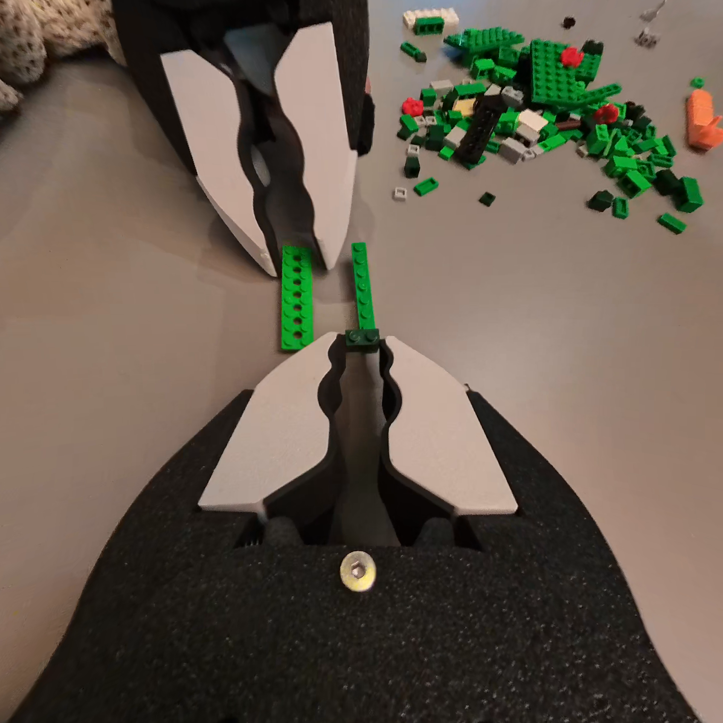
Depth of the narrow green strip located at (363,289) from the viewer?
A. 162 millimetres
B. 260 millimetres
A
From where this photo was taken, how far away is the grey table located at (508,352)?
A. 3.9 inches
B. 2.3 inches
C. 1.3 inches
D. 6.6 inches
D
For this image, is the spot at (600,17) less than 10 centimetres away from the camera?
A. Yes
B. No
B
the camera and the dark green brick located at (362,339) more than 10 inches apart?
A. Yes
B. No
B
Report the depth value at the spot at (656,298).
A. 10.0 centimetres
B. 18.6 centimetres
B
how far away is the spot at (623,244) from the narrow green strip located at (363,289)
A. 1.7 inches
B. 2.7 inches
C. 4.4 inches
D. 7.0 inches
D
